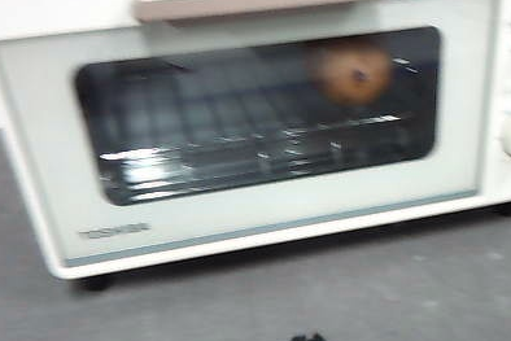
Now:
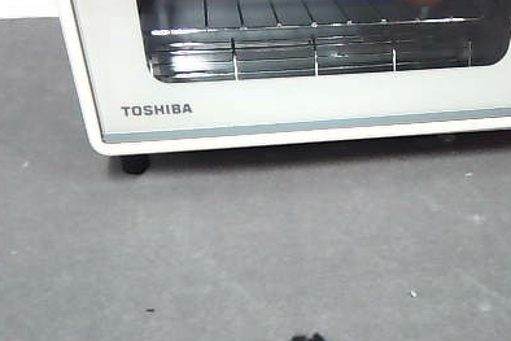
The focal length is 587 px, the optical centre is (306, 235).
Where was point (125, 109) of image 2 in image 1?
[83, 234]
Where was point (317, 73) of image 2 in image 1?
[269, 180]
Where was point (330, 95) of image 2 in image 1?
[283, 198]
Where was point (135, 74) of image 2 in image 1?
[91, 200]
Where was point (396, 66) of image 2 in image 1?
[341, 166]
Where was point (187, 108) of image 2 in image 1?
[145, 226]
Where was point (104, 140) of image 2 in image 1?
[63, 265]
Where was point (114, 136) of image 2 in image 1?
[73, 260]
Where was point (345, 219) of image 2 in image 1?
[307, 318]
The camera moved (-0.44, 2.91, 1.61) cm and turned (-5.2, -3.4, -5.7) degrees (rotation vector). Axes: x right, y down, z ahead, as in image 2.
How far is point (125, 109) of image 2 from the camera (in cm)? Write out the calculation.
In image 1: (83, 234)
Lens distortion: small
With the camera's turn undone = (83, 234) rotated by (5.2, 3.4, 5.7) degrees = (125, 161)
Parallax in y = 161 - 109 = 52 px
Pixels from centre = 161 - 235 = -74 px
Depth = (focal length * move down - pixels from centre * move ahead) / parallax = (587 * 2.91 - (-74) * 1.61) / 52 = (1708.17 - (-119.14)) / 52 = 1827.31 / 52 = 35.1 cm
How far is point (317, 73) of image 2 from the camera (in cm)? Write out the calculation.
In image 1: (269, 180)
Lens distortion: small
With the camera's turn undone = (269, 180) rotated by (5.2, 3.4, 5.7) degrees = (312, 124)
Parallax in y = 124 - 73 = 51 px
Pixels from centre = 124 - 235 = -111 px
Depth = (focal length * move down - pixels from centre * move ahead) / parallax = (587 * 2.91 - (-111) * 1.61) / 51 = (1708.17 - (-178.71)) / 51 = 1886.88 / 51 = 37.0 cm
